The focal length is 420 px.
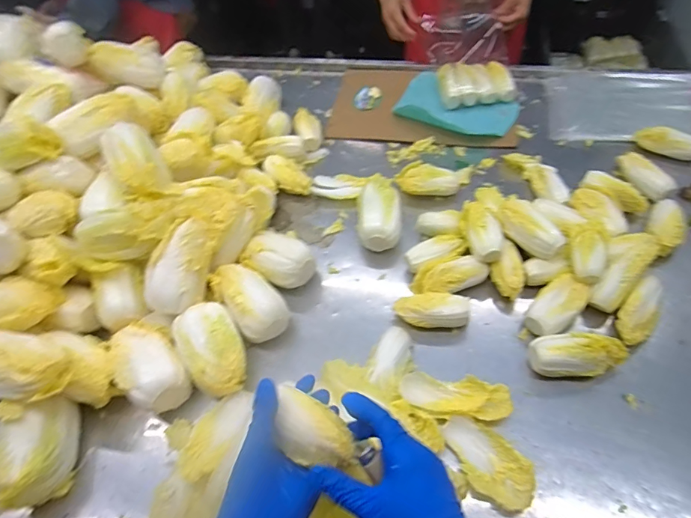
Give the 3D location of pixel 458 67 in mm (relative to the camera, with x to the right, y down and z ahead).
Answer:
(276, -463, 998)

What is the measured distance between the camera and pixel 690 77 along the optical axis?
0.944 meters

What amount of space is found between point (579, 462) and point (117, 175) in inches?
31.60

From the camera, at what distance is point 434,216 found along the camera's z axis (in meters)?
0.728

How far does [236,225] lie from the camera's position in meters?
0.688

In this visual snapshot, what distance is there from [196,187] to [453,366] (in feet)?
1.690

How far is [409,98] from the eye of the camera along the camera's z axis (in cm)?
100.7

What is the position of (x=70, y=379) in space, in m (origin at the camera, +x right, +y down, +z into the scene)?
(-0.346, 0.153, 0.565)

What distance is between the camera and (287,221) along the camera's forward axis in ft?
2.690

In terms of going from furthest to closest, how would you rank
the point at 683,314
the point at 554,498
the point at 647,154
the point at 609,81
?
the point at 609,81, the point at 647,154, the point at 683,314, the point at 554,498

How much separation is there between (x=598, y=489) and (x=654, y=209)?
47.6 centimetres

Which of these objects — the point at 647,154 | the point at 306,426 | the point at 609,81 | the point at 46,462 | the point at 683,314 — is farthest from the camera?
the point at 609,81

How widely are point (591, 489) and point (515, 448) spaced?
0.093 meters

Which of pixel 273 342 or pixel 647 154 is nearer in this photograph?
pixel 273 342

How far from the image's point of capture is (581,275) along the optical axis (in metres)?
0.601

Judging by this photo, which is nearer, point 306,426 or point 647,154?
point 306,426

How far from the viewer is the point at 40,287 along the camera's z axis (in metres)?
0.646

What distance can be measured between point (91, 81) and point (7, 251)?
480mm

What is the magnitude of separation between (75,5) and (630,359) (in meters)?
1.654

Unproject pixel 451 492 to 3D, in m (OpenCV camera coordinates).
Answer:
(0.085, 0.186, 0.329)

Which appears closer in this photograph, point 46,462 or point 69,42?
point 46,462

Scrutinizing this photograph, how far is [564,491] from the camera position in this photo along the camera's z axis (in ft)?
1.587

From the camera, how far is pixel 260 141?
0.893 metres
